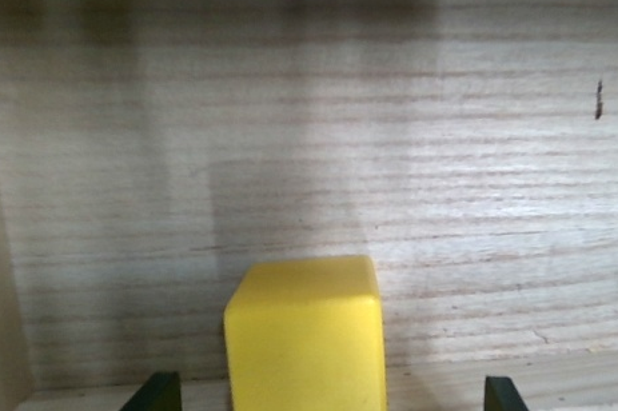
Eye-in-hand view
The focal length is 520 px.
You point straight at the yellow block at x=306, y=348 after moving 0.9 centimeters left and 1.5 centimeters up.
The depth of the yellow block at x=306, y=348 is 15.8 centimeters.
